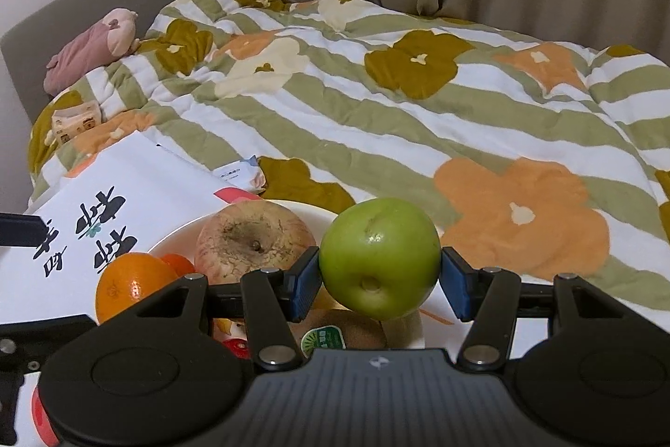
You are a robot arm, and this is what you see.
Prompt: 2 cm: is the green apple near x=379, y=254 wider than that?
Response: Yep

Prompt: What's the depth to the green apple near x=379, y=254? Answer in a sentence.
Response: I'd say 11.5 cm.

